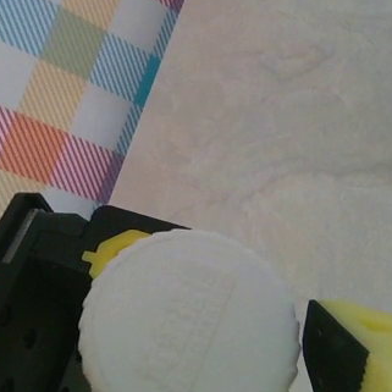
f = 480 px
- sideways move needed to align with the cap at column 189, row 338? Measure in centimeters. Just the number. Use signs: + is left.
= -0.8
